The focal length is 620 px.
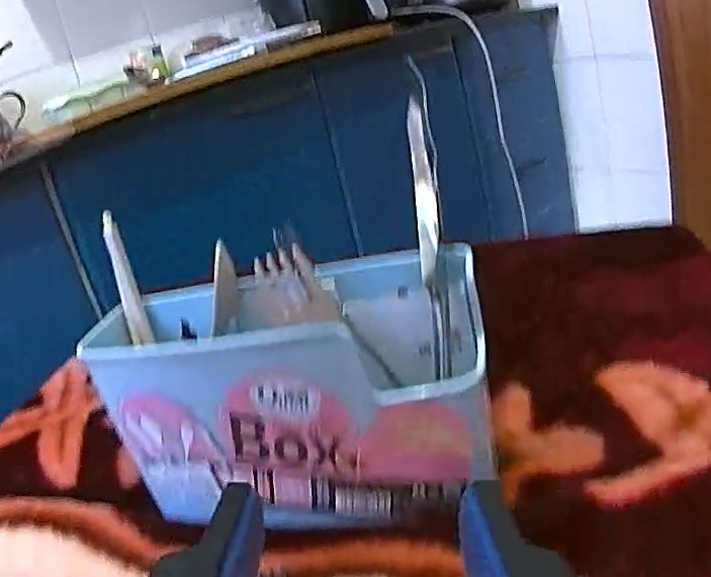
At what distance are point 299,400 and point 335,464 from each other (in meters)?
0.037

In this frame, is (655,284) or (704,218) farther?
(704,218)

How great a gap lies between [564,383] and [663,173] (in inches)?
50.54

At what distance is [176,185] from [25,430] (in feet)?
1.629

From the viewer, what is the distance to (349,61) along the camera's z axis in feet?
3.386

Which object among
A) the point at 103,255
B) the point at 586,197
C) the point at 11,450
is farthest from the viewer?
the point at 586,197

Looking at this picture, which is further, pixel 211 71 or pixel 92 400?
pixel 211 71

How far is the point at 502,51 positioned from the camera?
4.318 ft

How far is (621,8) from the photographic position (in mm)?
1278

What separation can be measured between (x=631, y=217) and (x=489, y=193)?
0.458 metres

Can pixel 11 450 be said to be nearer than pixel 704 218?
Yes

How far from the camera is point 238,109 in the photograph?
906 millimetres

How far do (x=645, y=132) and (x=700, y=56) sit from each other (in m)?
0.291

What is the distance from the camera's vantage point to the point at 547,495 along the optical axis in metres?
0.267

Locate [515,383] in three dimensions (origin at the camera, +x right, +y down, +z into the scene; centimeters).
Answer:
(9.4, 5.5, 35.5)

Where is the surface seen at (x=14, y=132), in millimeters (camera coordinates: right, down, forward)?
(-667, -319, 1065)

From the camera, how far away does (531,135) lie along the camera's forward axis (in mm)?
1437

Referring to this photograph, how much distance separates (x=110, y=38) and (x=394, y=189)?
71.5cm

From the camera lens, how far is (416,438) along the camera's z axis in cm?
26.0

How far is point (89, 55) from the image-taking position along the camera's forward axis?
1188 millimetres

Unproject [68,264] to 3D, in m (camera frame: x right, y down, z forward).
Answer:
(-0.383, -0.038, 0.768)

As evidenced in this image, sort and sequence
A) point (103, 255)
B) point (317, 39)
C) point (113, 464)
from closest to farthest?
point (113, 464), point (103, 255), point (317, 39)

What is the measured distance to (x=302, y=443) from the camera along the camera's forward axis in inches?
10.56
